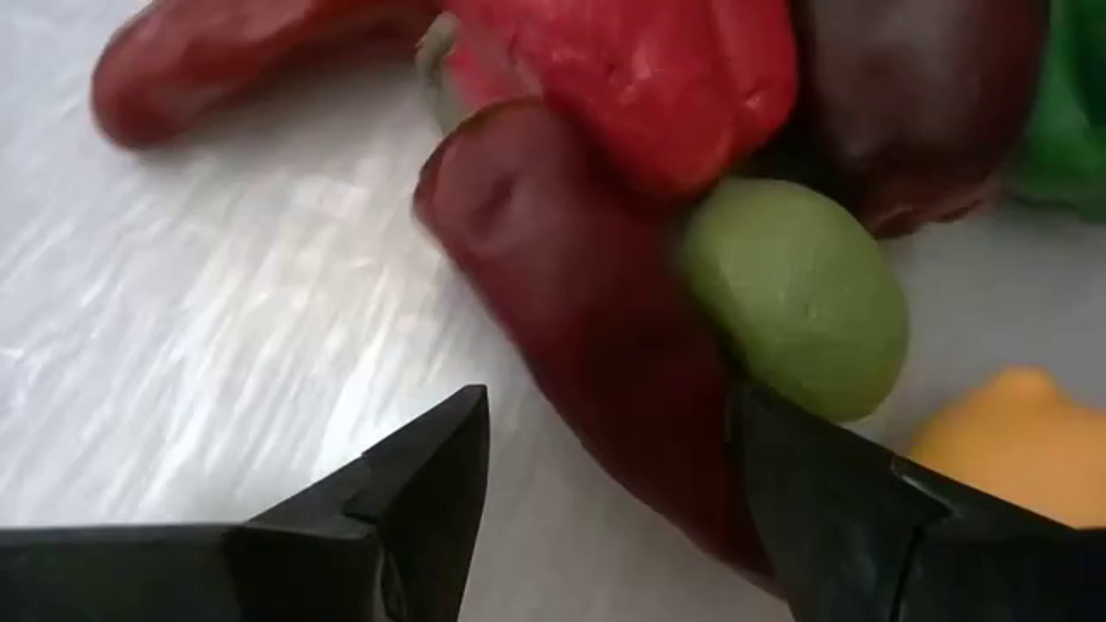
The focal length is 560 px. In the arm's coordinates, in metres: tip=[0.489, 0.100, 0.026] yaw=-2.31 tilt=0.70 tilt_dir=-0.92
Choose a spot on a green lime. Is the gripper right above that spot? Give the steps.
Green lime: pixel (795, 296)
Going straight down, the gripper lands at: (610, 413)
Gap right in the image ≈ 0.036 m
Gap up in the image ≈ 0.022 m
Image right, in the arm's axes = (cos(yaw), sin(yaw)) = (cos(-2.31), sin(-2.31)) = (-0.674, -0.739)
Image up, in the arm's axes = (-sin(yaw), cos(yaw)) = (0.739, -0.674)
Move = gap right × image right + gap up × image up = 0.036 × (-0.674, -0.739) + 0.022 × (0.739, -0.674) = (-0.008, -0.041) m
Goal = tip + move = (0.489, 0.100) + (-0.008, -0.041) = (0.481, 0.059) m
Distance to move = √((-0.008)² + (-0.041)²) = 0.042 m
Lined up (within 0.02 m)? 0.042 ≥ 0.02, so no
